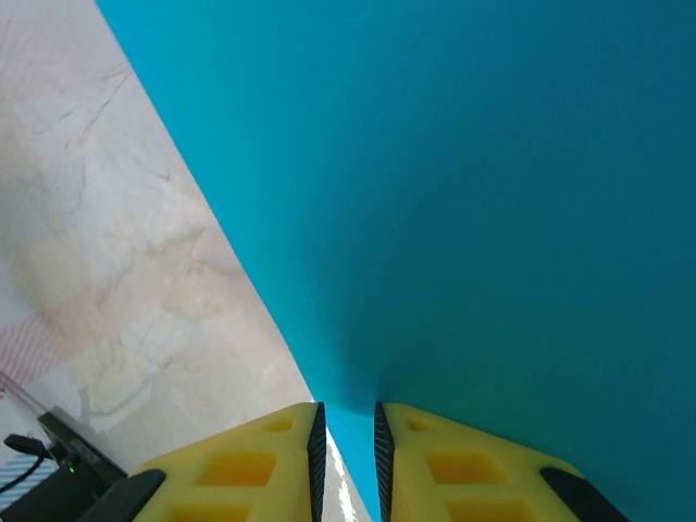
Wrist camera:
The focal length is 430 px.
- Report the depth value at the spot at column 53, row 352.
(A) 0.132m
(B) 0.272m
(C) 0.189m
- B
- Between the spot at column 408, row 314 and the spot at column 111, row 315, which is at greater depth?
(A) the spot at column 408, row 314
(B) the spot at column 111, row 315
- B
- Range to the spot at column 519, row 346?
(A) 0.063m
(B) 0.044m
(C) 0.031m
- A
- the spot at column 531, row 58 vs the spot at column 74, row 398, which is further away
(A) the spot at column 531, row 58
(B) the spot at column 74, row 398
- B
